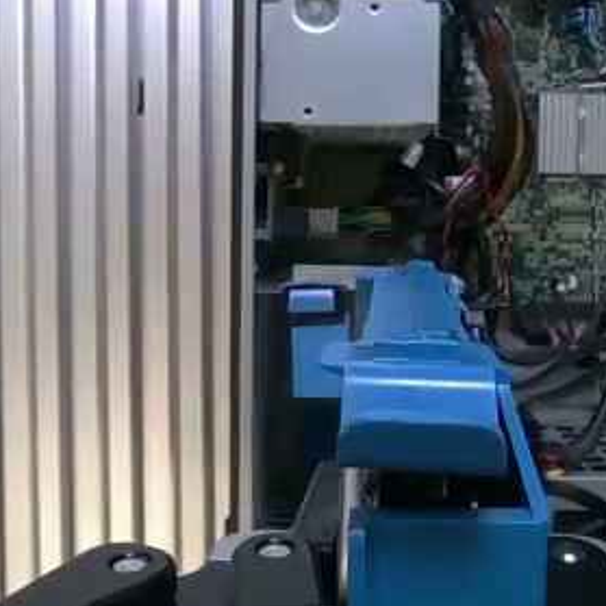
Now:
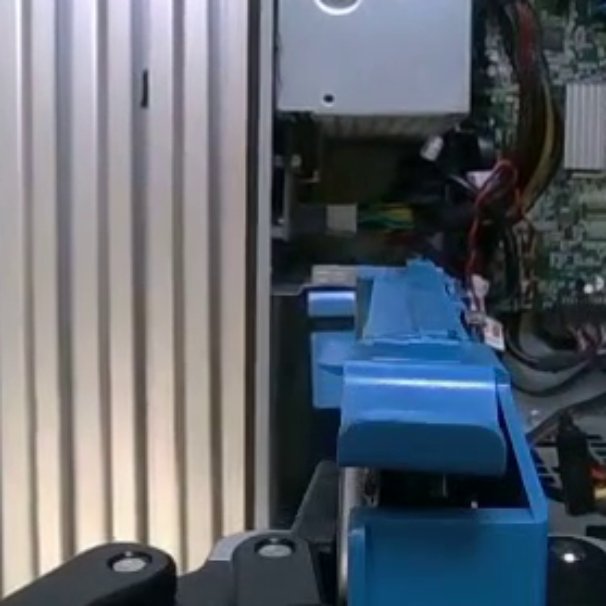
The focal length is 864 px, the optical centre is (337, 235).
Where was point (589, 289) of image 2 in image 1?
[563, 288]
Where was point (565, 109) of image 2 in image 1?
[538, 117]
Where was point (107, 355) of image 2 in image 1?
[104, 350]
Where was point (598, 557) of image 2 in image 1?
on the gripper
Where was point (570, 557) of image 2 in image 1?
on the gripper
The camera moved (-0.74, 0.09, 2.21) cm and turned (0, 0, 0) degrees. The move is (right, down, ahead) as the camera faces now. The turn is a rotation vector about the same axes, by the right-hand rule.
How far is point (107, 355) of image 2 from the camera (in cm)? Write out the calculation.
Same point in image 1: (104, 350)
Lens distortion: small
With the camera's turn undone = (104, 350) rotated by (0, 0, 0) degrees = (104, 350)
Shift in y = 350 - 355 = -5 px, too small to triangulate
Estimated depth ≈ 44.9 cm
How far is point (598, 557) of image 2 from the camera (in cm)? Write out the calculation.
Same point in image 1: it moves with the camera, so can't triangulate
Estimated depth ≈ 11.9 cm
